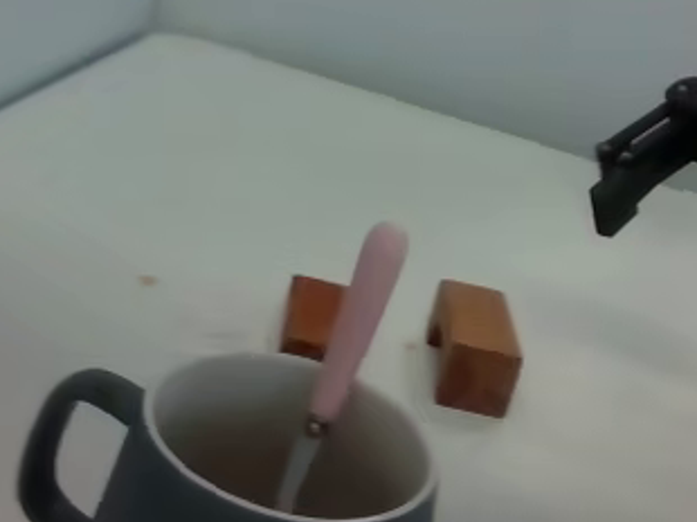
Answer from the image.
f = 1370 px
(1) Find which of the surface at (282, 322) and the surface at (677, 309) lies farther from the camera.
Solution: the surface at (677, 309)
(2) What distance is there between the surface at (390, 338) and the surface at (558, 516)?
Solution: about 0.12 meters
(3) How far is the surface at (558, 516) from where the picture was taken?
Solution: about 0.52 meters
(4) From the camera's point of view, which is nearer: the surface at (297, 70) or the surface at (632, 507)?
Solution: the surface at (632, 507)
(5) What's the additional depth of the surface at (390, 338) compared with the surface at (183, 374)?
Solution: about 0.24 meters
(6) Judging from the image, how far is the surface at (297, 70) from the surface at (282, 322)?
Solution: about 0.37 meters
